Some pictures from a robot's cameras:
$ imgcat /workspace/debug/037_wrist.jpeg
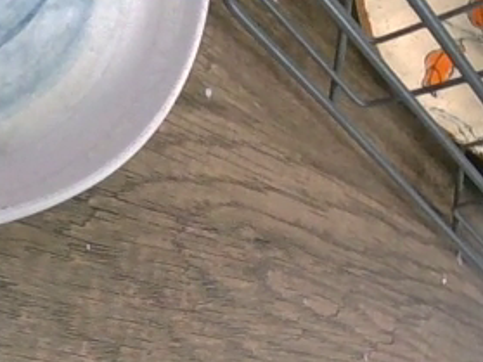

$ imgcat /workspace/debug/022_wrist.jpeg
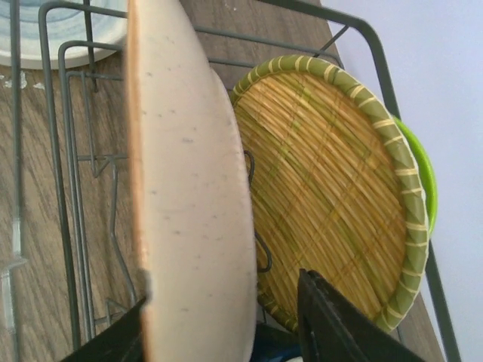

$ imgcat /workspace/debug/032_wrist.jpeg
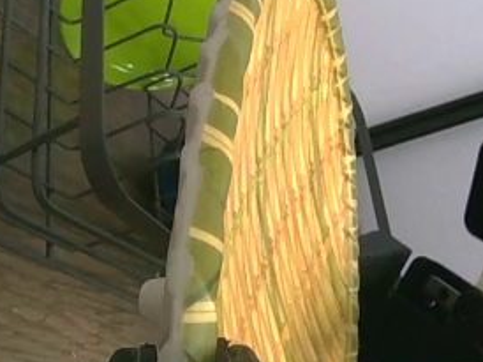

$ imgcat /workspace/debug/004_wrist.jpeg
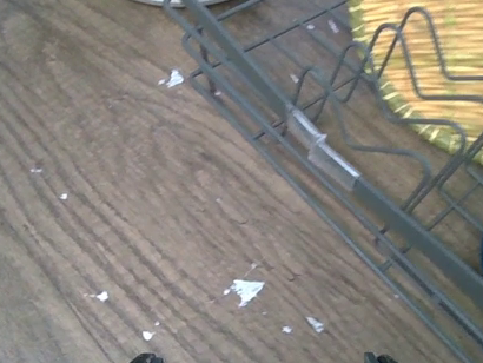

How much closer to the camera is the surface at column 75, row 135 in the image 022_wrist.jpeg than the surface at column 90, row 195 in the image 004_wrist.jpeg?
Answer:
5.7 cm
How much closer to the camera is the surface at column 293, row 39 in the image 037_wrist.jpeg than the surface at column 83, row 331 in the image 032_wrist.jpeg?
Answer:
10.4 cm
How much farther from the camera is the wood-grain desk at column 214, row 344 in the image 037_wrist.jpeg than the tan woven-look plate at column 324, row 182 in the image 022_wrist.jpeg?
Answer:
5.1 cm
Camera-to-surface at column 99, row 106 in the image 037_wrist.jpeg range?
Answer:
Around 17.5 cm
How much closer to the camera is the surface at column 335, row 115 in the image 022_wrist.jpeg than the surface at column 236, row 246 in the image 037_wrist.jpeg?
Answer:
8.6 cm
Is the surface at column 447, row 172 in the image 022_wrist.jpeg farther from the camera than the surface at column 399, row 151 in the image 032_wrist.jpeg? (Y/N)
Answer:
N
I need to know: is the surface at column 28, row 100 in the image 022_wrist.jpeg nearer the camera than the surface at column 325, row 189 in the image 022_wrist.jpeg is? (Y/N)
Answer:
N
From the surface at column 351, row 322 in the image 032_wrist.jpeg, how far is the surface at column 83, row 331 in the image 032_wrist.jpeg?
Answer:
Around 18.7 cm
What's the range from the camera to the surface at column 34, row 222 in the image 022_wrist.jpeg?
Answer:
Around 19.9 cm
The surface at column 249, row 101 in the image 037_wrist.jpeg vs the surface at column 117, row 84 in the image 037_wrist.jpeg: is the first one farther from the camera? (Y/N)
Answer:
Y
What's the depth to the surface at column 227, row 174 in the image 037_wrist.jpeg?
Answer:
Around 23.4 cm
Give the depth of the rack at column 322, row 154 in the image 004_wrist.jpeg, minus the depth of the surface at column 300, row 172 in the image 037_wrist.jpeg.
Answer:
-8.8 cm
